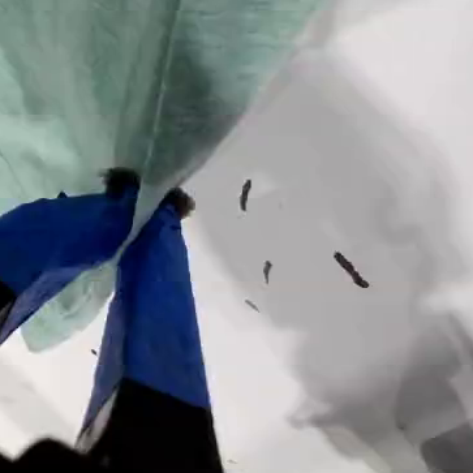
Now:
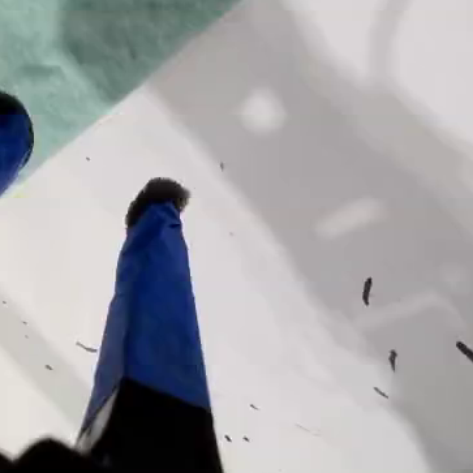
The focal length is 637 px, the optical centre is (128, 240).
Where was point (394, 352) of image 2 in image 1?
[268, 263]
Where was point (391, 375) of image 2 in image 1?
[264, 290]
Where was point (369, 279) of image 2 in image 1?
[248, 181]
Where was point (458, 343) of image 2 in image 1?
[335, 254]
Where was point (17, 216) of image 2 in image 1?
out of view
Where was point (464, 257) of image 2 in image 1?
[352, 160]
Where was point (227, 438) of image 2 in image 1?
[90, 353]
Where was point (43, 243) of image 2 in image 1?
out of view
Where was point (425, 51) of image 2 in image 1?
out of view
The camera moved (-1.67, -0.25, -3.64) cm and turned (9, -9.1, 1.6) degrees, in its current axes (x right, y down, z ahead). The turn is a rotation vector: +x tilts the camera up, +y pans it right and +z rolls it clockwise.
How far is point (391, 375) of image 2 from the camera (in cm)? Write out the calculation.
Match in image 1: (264, 290)
Lens distortion: small
Without the rotation = (264, 290) rotated by (-9, 9.1, -1.6) degrees = (383, 392)
Shift in y = 392 − 375 = 17 px
Pixels from centre = 392 − 240 = 152 px
Depth = (focal length × move down − pixels from centre × move ahead) ÷ shift = (637 × (-0.25) − 152 × (-3.64)) ÷ 17 = (-159.25 − (-553.28)) ÷ 17 = 394.03 ÷ 17 = 23.2 cm
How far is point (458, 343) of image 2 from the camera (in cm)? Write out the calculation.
Match in image 1: (335, 254)
Lens distortion: small
Without the rotation = (335, 254) rotated by (-9, 9.1, -1.6) degrees = (460, 352)
Shift in y = 352 − 343 = 9 px, too small to triangulate
Depth ≈ 21.0 cm
